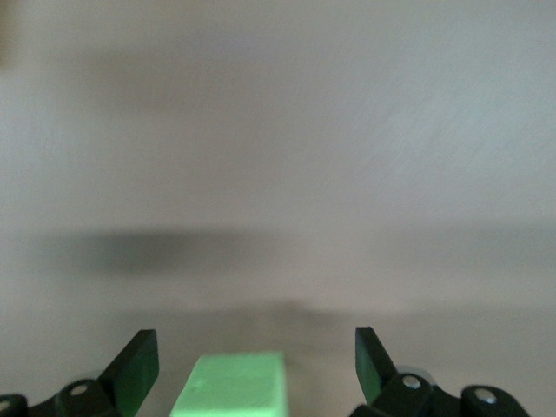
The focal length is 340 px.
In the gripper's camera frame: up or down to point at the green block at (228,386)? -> down
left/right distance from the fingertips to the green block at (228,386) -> 20 millimeters to the left
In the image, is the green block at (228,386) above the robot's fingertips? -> no
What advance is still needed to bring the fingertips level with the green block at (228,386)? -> 31 millimeters
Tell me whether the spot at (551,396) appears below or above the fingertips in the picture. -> below
